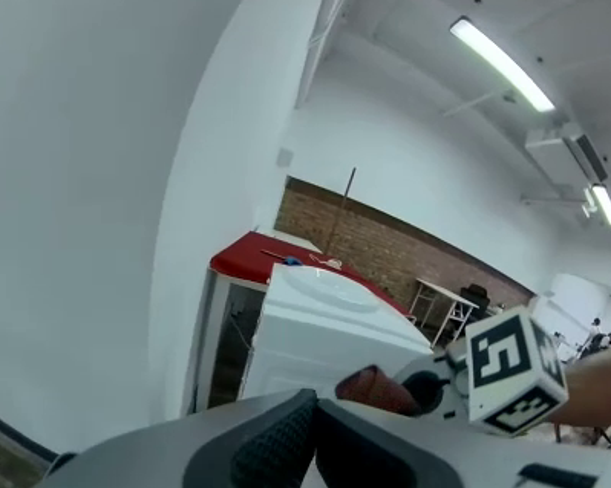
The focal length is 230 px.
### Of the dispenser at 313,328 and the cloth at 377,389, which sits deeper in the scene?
The dispenser is further.

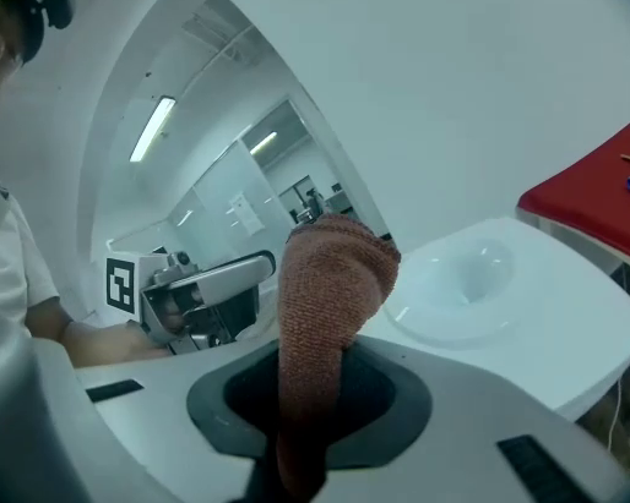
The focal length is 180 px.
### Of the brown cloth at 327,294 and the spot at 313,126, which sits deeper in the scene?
The spot at 313,126 is further.

